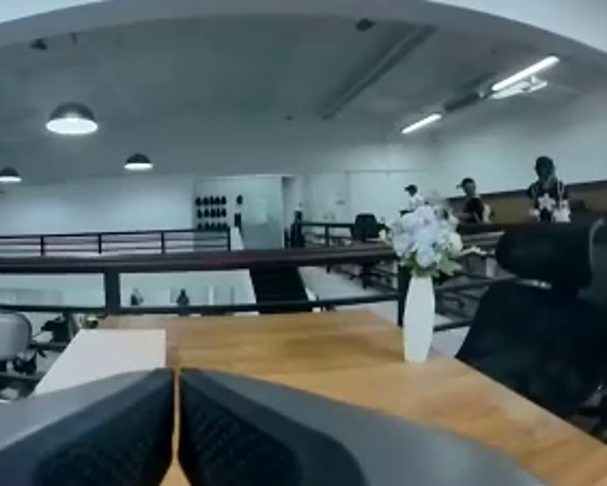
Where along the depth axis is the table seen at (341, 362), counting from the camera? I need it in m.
Around 0.845 m
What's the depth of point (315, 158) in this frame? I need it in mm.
Around 6568 mm
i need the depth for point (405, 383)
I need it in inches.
Around 29.0 in
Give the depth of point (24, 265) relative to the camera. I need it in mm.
Around 1040 mm
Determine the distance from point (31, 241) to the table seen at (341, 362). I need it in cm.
Around 715.7 cm
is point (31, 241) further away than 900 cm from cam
No
